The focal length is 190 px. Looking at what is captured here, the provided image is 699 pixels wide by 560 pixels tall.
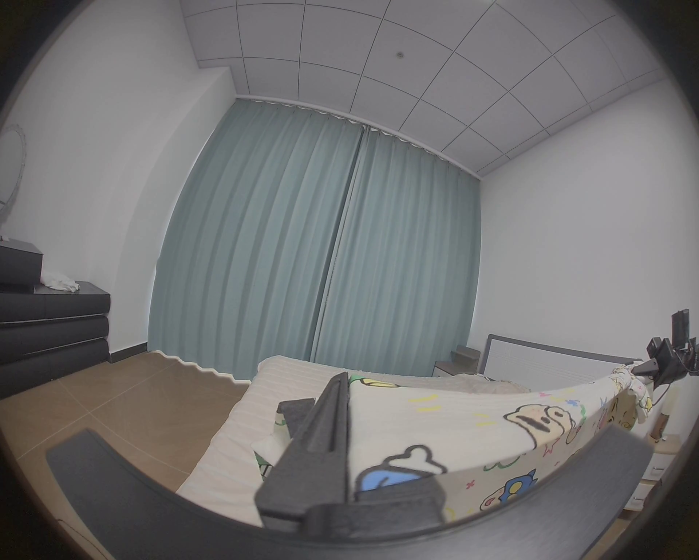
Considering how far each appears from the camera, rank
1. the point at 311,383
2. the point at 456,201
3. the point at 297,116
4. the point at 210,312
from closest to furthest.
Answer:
the point at 311,383, the point at 210,312, the point at 297,116, the point at 456,201

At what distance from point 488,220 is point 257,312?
275.9 centimetres

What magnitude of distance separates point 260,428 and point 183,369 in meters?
1.41

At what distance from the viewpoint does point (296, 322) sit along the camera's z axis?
5.153 feet

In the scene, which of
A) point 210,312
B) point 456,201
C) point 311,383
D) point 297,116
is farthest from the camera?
point 456,201

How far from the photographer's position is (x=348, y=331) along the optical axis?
1.65 metres

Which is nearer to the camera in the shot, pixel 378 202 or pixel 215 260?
pixel 215 260

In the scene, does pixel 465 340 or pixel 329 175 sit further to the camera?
pixel 465 340

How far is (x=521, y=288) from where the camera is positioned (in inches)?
55.38

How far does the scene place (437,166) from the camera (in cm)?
200.8

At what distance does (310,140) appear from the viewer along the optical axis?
5.493 ft

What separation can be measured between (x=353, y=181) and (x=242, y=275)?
4.470 ft

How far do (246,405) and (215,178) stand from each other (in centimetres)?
191.6

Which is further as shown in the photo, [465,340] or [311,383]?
[465,340]

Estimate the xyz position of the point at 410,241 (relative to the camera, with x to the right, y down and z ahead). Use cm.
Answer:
(61.9, -38.3, 183.8)

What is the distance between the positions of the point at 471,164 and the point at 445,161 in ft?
1.19

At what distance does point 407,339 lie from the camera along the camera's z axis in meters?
1.77

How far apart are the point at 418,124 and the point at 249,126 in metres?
1.86

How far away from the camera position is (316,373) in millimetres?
1170

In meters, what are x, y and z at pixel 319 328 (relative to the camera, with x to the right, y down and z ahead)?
(-0.255, 0.417, 1.577)

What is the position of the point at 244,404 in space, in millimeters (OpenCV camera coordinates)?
(-445, 532, 653)

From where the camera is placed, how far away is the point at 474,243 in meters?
2.04

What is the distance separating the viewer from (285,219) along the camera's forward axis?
1.60 metres
